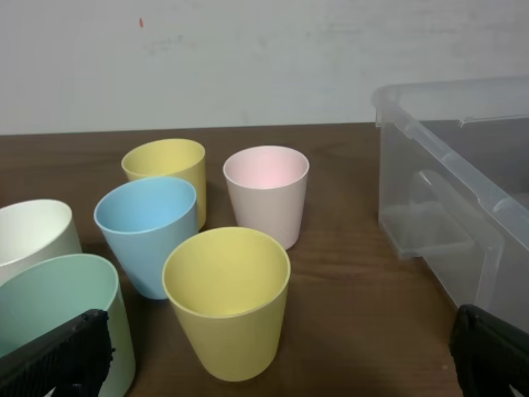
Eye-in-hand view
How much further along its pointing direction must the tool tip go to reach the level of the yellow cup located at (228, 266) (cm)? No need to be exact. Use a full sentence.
Measured along the approach axis, the fingertips are short of the yellow cup located at (228, 266) by 14 cm.
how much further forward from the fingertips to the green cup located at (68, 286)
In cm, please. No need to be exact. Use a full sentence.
Projected onto the approach axis, the distance from the fingertips to the green cup located at (68, 286) comes to 11 cm.
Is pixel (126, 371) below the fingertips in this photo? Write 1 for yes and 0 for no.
1.
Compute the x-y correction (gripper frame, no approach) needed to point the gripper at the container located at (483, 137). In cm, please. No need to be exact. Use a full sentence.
Aligning the claw with the container located at (483, 137) in the gripper's own frame takes 21 cm right and 3 cm down.
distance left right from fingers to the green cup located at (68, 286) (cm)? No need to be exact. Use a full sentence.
The lateral move that lines the hand up with the green cup located at (68, 286) is 13 cm left.
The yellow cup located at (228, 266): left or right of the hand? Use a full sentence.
To bring the tool in line with the yellow cup located at (228, 266), nudge it left.
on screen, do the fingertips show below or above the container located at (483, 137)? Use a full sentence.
The fingertips appear below the container located at (483, 137) in the photo.
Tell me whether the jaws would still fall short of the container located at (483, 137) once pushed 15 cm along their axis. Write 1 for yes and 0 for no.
1
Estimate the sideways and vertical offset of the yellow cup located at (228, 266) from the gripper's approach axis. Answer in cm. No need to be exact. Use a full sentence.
In the gripper's frame, pointing the fingers straight at the yellow cup located at (228, 266) calls for a shift of 3 cm left and 8 cm down.
